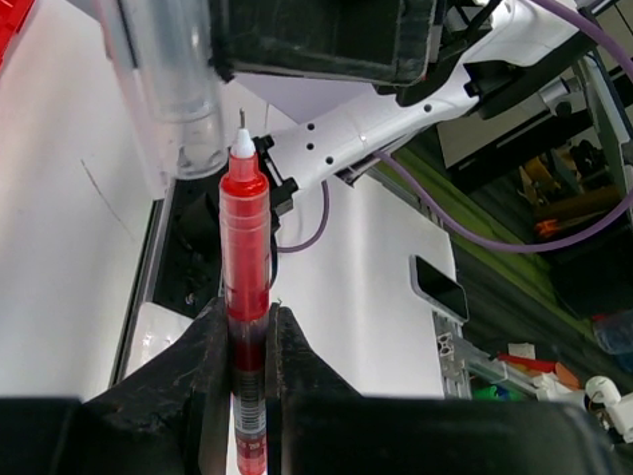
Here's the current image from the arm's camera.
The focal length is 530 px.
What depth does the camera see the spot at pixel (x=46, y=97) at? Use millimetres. Approximately 527 millimetres.
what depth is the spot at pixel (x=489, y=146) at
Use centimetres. Somewhere near 354.5 centimetres.
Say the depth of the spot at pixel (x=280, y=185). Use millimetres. The camera is 475 millimetres from the spot at pixel (x=280, y=185).
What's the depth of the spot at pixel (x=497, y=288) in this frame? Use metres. Its depth is about 3.410 metres.
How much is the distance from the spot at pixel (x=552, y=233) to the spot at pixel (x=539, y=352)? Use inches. ~150.1 inches
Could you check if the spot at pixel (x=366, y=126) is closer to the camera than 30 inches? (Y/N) Y
